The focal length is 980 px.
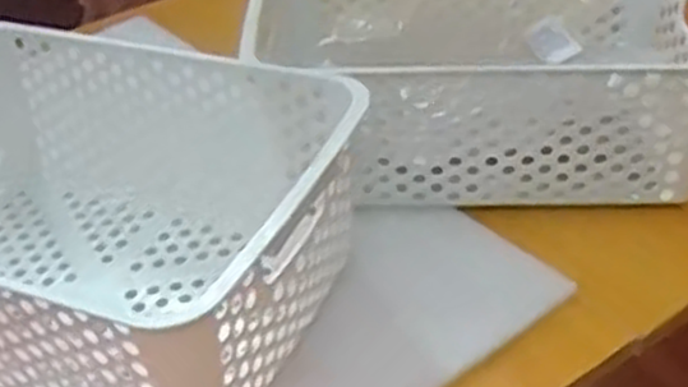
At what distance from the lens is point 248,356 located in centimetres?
48.5

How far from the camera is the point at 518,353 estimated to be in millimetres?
547

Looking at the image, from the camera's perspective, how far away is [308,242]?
0.512 metres

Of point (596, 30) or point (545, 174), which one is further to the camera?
point (596, 30)

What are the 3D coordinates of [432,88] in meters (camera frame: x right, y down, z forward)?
(0.053, -0.064, 0.591)

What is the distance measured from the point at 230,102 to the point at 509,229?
19.6 cm

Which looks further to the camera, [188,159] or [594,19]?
[594,19]

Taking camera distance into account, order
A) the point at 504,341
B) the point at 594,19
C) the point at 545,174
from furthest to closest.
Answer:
the point at 594,19 > the point at 545,174 > the point at 504,341

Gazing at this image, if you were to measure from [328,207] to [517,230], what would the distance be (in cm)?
15.7

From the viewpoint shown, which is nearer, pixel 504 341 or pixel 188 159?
pixel 504 341

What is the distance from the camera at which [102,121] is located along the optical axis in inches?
26.23

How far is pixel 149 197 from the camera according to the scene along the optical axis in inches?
25.79

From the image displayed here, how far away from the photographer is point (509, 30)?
0.770 metres

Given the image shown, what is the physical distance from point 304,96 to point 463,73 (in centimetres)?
9.6

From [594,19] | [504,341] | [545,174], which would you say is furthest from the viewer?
[594,19]

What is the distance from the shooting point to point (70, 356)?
47.5 cm

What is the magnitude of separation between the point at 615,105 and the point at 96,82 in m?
0.336

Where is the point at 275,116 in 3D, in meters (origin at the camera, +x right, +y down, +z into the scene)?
(-0.042, -0.047, 0.596)

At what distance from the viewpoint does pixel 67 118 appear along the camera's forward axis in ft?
2.223

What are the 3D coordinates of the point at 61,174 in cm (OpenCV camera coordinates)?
(-19.9, -1.4, 69.2)

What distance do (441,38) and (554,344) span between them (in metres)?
0.312

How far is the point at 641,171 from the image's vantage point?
0.619 metres

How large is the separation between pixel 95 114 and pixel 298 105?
6.47 inches
